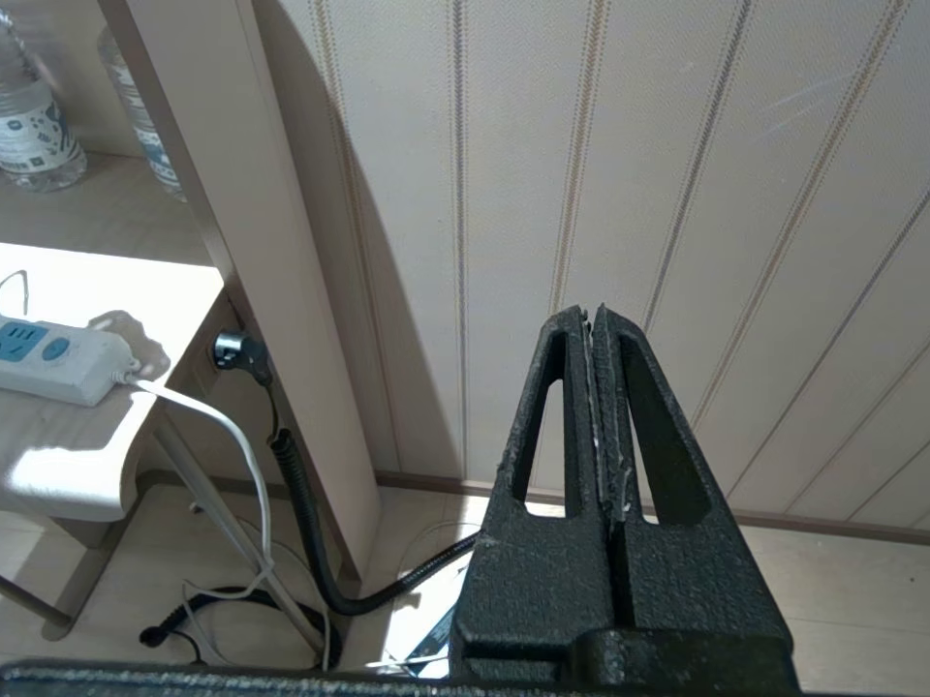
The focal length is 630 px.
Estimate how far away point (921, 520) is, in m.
1.09
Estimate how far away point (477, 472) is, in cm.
128.8
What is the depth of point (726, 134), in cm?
61.2
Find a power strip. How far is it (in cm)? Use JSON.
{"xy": [54, 361], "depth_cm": 47.7}
